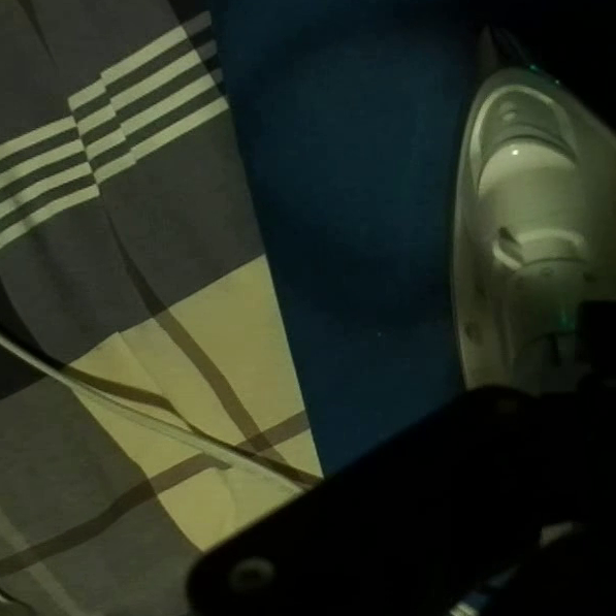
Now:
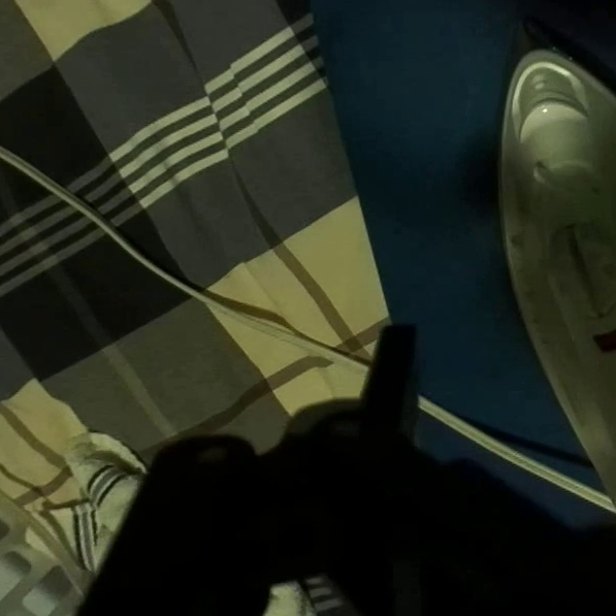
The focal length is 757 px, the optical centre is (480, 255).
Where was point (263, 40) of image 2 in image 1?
[145, 43]
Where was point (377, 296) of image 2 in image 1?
[290, 385]
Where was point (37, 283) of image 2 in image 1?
out of view
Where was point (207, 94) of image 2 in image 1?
[72, 111]
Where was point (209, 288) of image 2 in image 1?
[73, 364]
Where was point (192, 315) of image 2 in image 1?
[49, 397]
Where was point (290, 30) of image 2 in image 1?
[181, 31]
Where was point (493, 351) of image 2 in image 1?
hidden
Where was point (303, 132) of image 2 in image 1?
[197, 166]
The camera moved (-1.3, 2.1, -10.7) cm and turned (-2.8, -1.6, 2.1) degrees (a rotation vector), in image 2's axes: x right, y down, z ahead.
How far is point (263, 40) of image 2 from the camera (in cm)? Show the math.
Same point in image 1: (145, 43)
Lens distortion: small
Without the rotation = (145, 43) rotated by (2.8, 1.6, -2.1) degrees = (157, 18)
Parallax in x = 157 − 263 = -106 px
Pixels from centre = 157 − 480 = -323 px
Depth = (focal length × move right − pixels from centre × move ahead) ÷ parallax = (757 × (-1.3) − (-323) × (-10.7)) ÷ (-106) = (-984.1 − 3456.1) ÷ (-106) = -4440.2 ÷ (-106) = 41.9 cm
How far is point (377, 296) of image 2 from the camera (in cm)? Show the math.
Same point in image 1: (290, 385)
Lens distortion: small
Without the rotation = (290, 385) rotated by (2.8, 1.6, -2.1) degrees = (318, 353)
Parallax in x = 318 − 377 = -59 px
Pixels from centre = 318 − 480 = -162 px
Depth = (focal length × move right − pixels from centre × move ahead) ÷ parallax = (757 × (-1.3) − (-162) × (-10.7)) ÷ (-59) = (-984.1 − 1733.4) ÷ (-59) = -2717.5 ÷ (-59) = 46.1 cm
